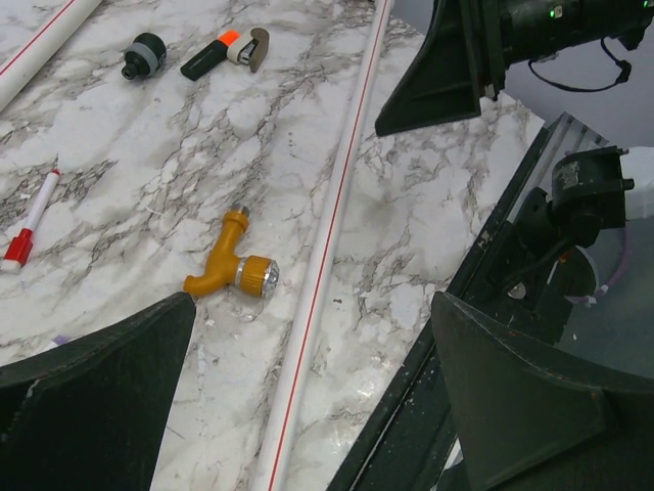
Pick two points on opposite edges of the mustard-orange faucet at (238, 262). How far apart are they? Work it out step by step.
Actual size ≈ 7.1 cm
Edges: (214, 248), (275, 285)
Size in the image = √((275 − 214)² + (285 − 248)²) = 71 px
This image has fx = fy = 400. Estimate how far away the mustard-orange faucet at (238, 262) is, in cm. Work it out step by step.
Distance = focal length × actual size / size in the image = 400 × 7.1 / 71 = 40.0 cm
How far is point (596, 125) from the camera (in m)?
0.686
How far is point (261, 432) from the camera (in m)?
0.351
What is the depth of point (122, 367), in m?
0.099
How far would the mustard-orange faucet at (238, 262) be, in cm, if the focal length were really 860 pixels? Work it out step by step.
Distance = focal length × actual size / size in the image = 860 × 7.1 / 71 = 86.0 cm
